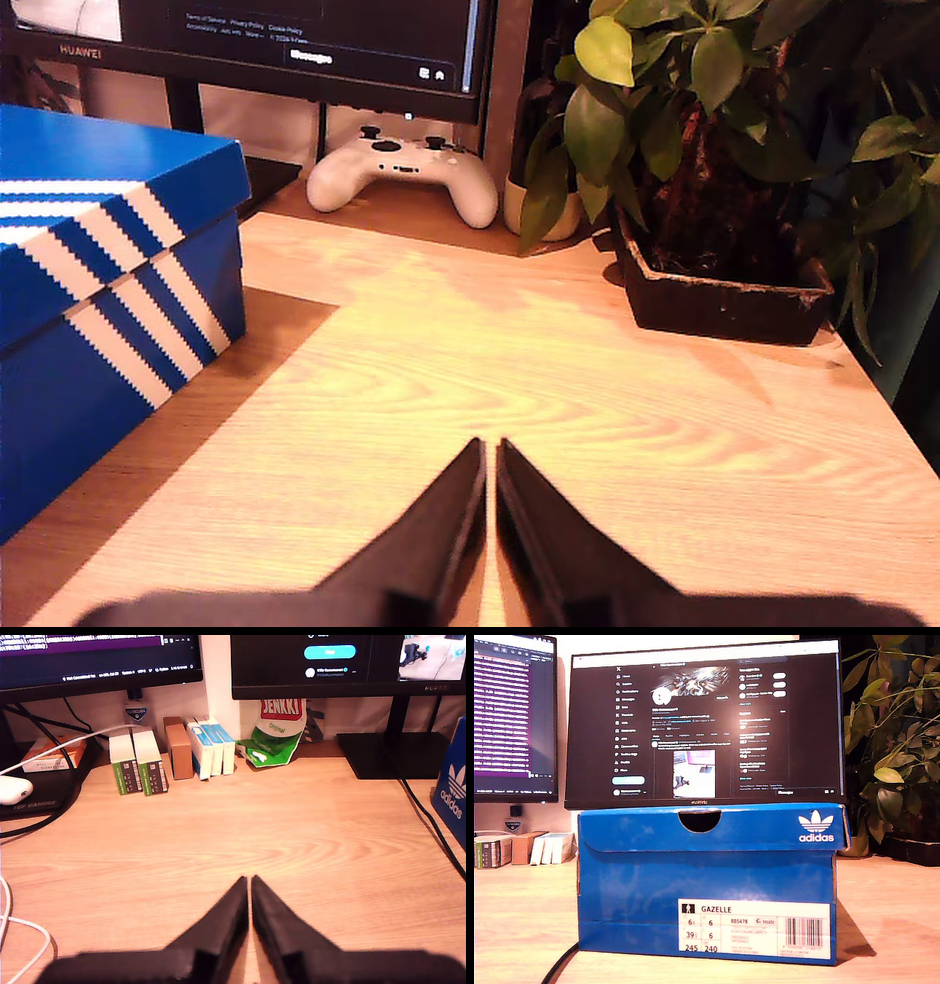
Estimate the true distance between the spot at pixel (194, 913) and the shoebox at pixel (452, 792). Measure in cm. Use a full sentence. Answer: From the spot at pixel (194, 913) to the shoebox at pixel (452, 792) it is 30.9 centimeters.
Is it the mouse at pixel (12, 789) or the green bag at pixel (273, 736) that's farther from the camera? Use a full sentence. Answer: Comparing the mouse at pixel (12, 789) with the green bag at pixel (273, 736), the object at greater depth is the green bag.
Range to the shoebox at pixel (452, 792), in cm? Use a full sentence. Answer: From the lens, the shoebox at pixel (452, 792) is about 36.9 centimeters away.
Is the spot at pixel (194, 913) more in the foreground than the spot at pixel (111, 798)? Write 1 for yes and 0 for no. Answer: 1
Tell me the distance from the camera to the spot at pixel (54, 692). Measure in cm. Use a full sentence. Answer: From where the picture was taken, the spot at pixel (54, 692) is about 42.2 centimeters away.
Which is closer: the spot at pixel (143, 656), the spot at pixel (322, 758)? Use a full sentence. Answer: Comparing how far the spot at pixel (143, 656) and the spot at pixel (322, 758) are from the camera, the nearer is the spot at pixel (143, 656).
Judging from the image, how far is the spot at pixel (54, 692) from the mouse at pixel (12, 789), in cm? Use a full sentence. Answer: The estimated distance from the mouse at pixel (12, 789) to the spot at pixel (54, 692) is 13.5 centimeters.
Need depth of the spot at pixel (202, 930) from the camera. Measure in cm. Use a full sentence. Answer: The estimated depth of the spot at pixel (202, 930) from the camera is 8.9 centimeters.
